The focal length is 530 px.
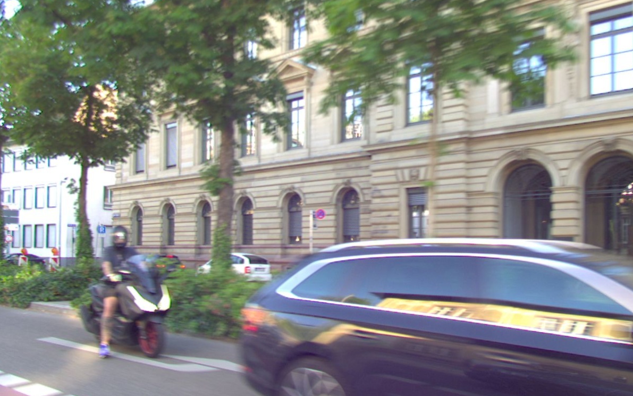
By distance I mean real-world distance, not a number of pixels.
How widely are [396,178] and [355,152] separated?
9.45 ft

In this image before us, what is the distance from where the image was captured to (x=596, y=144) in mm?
16748

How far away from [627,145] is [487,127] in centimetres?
472

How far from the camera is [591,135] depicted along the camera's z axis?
663 inches

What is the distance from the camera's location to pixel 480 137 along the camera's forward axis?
63.1 feet

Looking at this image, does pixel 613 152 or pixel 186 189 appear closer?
pixel 613 152

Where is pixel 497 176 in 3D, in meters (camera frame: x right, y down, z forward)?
(6.55, -0.73, 18.94)

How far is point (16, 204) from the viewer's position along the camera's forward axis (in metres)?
44.5

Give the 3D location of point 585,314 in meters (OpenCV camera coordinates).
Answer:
(1.91, 0.80, 3.63)

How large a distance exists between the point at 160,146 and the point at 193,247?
7081mm

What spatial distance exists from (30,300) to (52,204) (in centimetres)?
3851

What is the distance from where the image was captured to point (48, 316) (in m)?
11.4

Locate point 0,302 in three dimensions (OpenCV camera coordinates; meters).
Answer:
(-7.90, 2.55, 13.53)

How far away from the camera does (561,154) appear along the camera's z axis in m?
17.4

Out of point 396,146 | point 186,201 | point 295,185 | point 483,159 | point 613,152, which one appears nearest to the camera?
point 613,152

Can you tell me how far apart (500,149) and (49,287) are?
1478 cm

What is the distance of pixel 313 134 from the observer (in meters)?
25.8

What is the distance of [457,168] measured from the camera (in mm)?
19569

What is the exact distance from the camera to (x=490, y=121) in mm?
19297

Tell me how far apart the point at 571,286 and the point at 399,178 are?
17.7m

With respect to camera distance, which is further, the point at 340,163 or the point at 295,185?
the point at 295,185

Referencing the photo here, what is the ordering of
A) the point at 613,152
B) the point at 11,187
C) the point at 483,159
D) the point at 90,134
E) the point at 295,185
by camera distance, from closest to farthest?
the point at 90,134
the point at 613,152
the point at 483,159
the point at 295,185
the point at 11,187

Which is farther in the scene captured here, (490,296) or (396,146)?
(396,146)
